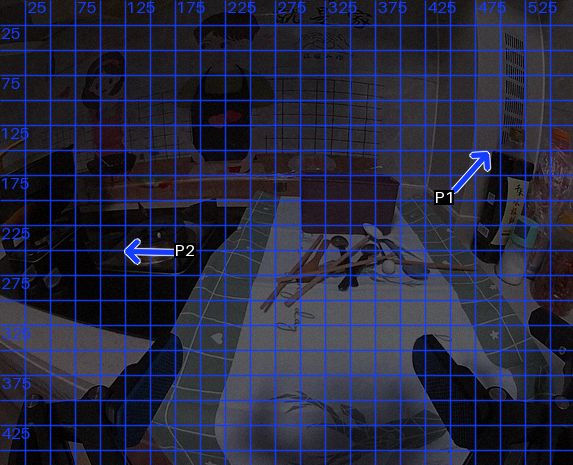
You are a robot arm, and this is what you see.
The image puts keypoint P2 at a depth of 17.8 inches.
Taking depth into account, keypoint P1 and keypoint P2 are 28.6 inches apart.
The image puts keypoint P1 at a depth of 16.7 inches.
